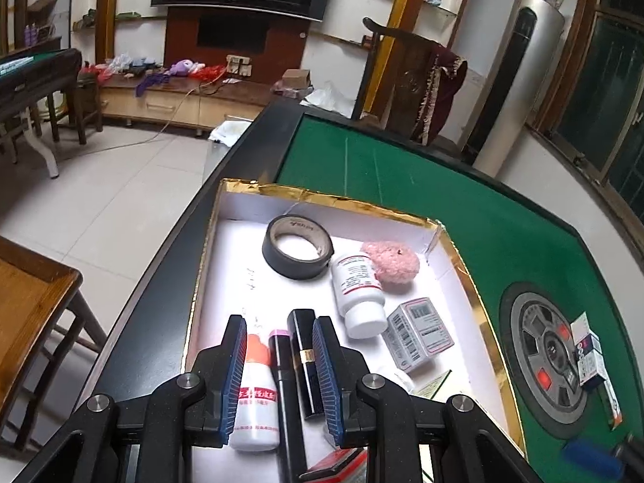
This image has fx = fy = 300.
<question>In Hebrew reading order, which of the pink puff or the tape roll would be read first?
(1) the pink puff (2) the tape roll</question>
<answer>1</answer>
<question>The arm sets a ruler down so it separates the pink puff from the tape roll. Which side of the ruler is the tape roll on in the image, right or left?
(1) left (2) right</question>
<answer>1</answer>
